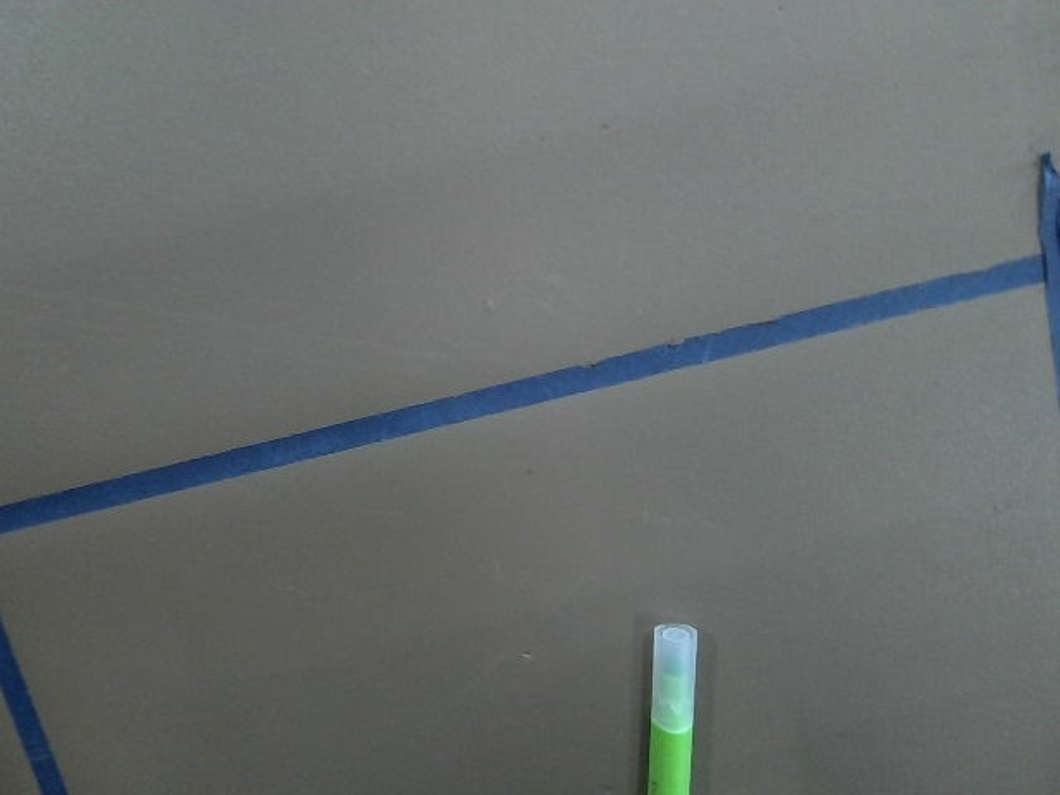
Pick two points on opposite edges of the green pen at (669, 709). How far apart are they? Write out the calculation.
Real span ≈ 1.5 cm
Endpoints: (651, 709), (692, 710)
Span in the image = √((692 − 651)² + (710 − 709)²) = 41 px
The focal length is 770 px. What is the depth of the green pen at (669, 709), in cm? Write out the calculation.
Distance from the camera = focal length × real span / span in the image = 770 × 1.5 / 41 = 28.2 cm
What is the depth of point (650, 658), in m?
0.290
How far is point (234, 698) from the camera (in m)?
0.289
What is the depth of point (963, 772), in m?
0.300
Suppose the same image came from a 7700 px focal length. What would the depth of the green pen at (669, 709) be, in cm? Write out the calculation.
Distance from the camera = focal length × real span / span in the image = 7700 × 1.5 / 41 = 281.7 cm
